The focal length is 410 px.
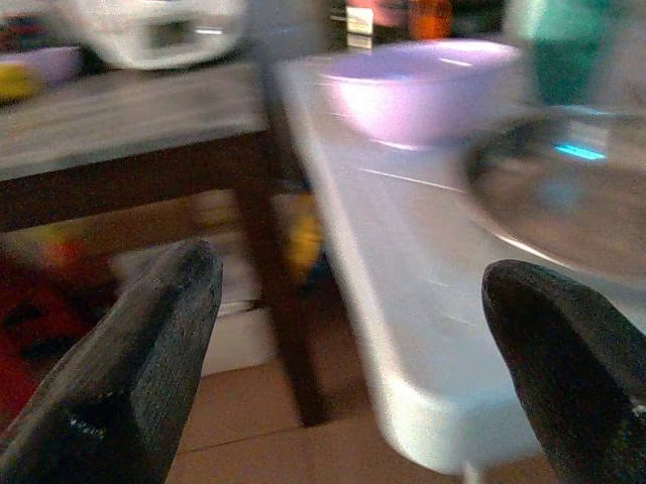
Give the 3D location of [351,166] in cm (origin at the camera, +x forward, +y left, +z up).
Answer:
(33.2, -2.0, 6.0)

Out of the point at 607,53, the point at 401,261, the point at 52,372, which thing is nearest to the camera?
the point at 52,372

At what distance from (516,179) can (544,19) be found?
18.4 centimetres

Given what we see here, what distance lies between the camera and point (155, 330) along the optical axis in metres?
0.066

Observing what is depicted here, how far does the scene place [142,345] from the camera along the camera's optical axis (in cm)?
6.3

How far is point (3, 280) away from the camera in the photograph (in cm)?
83.4

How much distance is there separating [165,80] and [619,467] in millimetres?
832

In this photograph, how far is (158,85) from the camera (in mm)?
721

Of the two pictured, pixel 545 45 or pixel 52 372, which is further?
pixel 545 45

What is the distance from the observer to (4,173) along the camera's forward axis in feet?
1.513

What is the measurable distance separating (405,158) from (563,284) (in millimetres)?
257

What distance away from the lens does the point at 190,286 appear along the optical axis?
8.0 centimetres

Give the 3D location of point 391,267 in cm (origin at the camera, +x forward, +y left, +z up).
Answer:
(22.4, -3.5, -1.5)

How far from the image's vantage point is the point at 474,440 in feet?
0.542

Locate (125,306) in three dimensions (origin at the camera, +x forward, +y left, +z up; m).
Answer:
(0.071, 0.035, -0.011)

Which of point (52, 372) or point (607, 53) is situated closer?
point (52, 372)

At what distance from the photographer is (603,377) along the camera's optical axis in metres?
0.063

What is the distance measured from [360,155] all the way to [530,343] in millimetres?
277

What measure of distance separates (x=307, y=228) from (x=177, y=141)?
436 mm

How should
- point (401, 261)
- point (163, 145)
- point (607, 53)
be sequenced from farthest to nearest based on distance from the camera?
1. point (163, 145)
2. point (607, 53)
3. point (401, 261)

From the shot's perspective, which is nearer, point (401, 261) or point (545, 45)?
point (401, 261)

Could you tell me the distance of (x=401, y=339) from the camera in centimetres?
18.5

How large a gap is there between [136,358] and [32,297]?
1069 mm
